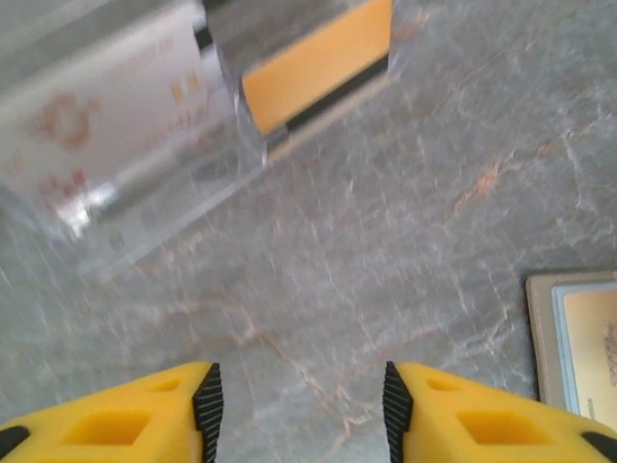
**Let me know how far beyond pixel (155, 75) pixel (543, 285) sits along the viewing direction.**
Estimated 84 millimetres.

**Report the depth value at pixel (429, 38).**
Somewhere near 260 millimetres.

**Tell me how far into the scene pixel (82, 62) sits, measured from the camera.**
It's roughly 145 millimetres from the lens.

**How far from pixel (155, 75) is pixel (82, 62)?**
Looks like 26 millimetres.

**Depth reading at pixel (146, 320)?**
Around 209 millimetres.

